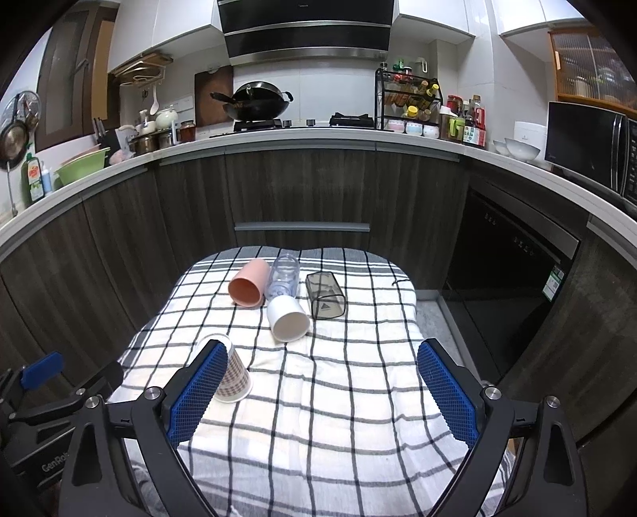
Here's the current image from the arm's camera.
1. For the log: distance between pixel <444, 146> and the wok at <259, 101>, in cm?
~80.0 centimetres
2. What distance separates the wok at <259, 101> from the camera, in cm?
~85.9 centimetres
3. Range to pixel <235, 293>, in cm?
~49.8 centimetres
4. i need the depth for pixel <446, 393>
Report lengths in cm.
~7.8 centimetres
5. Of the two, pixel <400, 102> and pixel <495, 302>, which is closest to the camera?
pixel <495, 302>
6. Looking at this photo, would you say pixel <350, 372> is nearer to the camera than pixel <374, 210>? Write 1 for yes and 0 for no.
1
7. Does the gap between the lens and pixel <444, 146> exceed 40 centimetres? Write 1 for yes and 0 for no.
1
